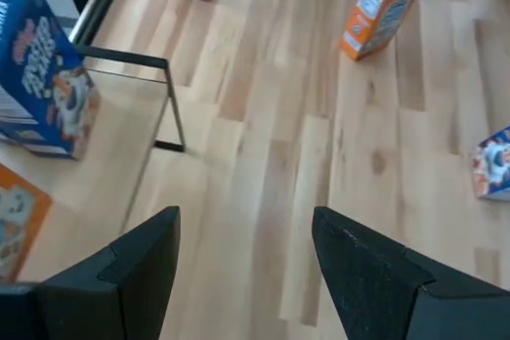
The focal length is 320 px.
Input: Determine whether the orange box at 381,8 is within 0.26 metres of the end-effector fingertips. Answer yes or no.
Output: no
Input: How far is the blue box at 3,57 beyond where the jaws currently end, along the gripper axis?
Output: 92 millimetres more.
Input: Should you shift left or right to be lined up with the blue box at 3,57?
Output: Left, that's it.
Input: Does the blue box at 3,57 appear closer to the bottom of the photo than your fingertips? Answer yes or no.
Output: No.
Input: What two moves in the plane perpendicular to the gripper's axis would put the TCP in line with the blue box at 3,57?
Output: Go 135 millimetres to the left and 53 millimetres up.
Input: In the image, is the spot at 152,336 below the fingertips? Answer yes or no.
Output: Yes.
